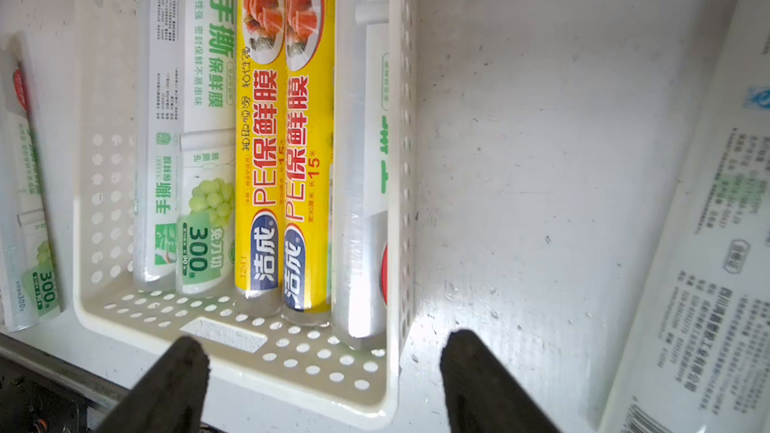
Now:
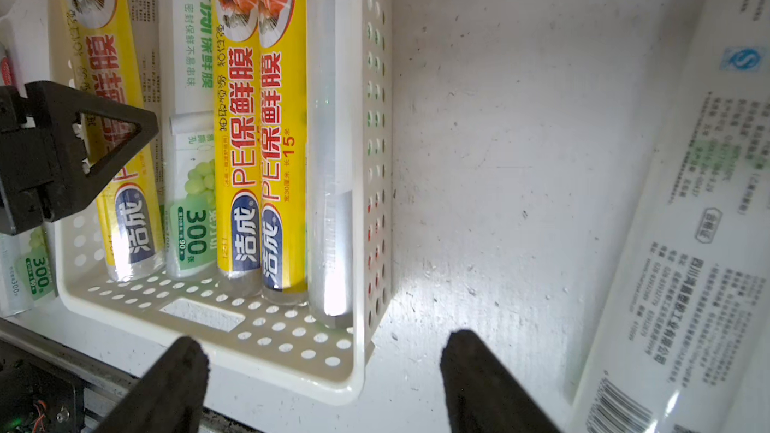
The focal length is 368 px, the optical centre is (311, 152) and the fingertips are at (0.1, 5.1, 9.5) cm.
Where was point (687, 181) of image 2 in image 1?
[714, 213]
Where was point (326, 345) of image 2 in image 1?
[353, 367]
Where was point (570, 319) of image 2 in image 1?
[594, 343]
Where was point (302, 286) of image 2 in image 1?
[324, 307]
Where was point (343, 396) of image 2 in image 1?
[375, 420]
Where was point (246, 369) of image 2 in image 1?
[274, 392]
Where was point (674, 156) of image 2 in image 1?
[700, 188]
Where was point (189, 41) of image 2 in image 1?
[197, 62]
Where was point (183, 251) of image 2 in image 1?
[185, 267]
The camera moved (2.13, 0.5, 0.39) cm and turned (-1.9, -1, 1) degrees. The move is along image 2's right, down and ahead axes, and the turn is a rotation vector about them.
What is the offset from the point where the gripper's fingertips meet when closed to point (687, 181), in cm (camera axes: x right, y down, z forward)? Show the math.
In image 1: (714, 213)
Lens distortion: small
Without the rotation = (714, 213) rotated by (1.9, 1, -1) degrees = (727, 194)
Shift in x = 727 - 687 = 40 px
Pixels from centre = 727 - 311 = 416 px
Depth = (focal length * move right - pixels from centre * move ahead) / shift = (368 * 2.13 - 416 * 0.39) / 40 = (783.84 - 162.24) / 40 = 621.6 / 40 = 15.5 cm
Right of the camera = (x - centre x) * depth / focal length = (687 - 311) * 15.5 / 368 = 15.8 cm
Down from the camera = (y - centre y) * depth / focal length = (181 - 152) * 15.5 / 368 = 1.2 cm
Offset = (right, down, depth) - fingertips = (15.8, 1.2, 15.5) - (0.1, 5.1, 9.5) = (15.7, -3.9, 6.0) cm
Between the fingers? no
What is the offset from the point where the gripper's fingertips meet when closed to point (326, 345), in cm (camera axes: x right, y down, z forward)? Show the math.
In image 1: (353, 367)
Lens distortion: small
Without the rotation = (353, 367) rotated by (1.9, 1, -1) degrees = (362, 351)
Shift in x = 362 - 326 = 36 px
Pixels from centre = 362 - 311 = 51 px
Depth = (focal length * move right - pixels from centre * move ahead) / shift = (368 * 2.13 - 51 * 0.39) / 36 = (783.84 - 19.89) / 36 = 763.95 / 36 = 21.2 cm
Right of the camera ≈ 0.9 cm
Down from the camera ≈ 10.4 cm
Offset = (right, down, depth) - fingertips = (0.9, 10.4, 21.2) - (0.1, 5.1, 9.5) = (0.8, 5.3, 11.7) cm
Between the fingers? no
